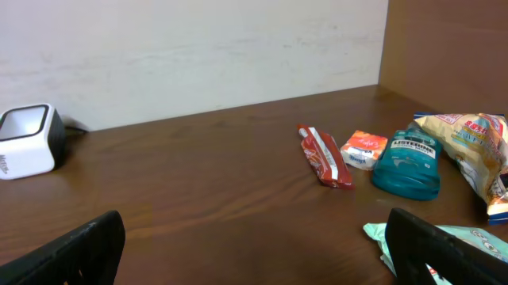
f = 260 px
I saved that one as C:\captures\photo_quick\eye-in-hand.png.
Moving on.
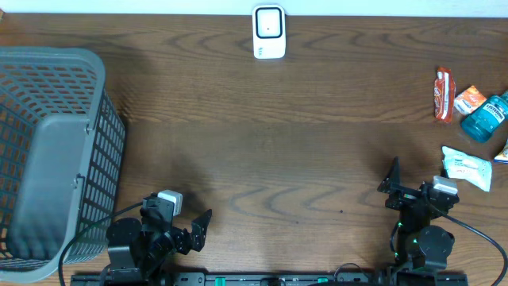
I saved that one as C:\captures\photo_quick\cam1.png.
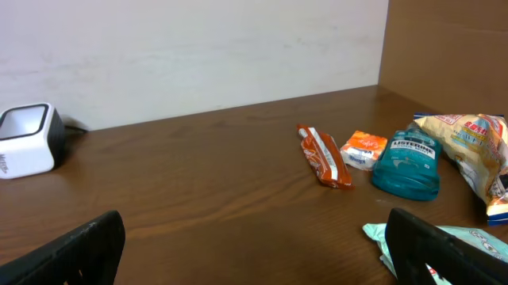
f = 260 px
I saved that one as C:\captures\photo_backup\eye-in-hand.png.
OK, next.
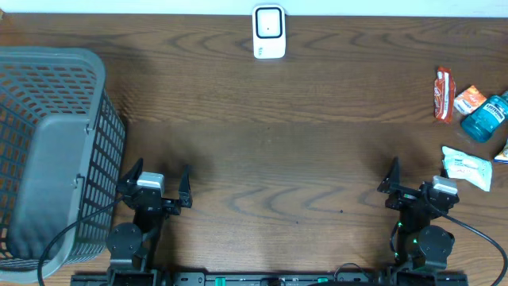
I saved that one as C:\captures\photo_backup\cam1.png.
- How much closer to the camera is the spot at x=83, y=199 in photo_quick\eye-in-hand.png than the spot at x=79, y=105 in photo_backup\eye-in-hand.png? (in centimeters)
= 16.3
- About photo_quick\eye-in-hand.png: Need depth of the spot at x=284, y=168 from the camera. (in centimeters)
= 41.3
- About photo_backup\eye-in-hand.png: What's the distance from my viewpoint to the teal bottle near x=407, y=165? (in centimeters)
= 34.0
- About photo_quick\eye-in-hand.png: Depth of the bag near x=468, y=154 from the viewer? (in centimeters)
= 35.5
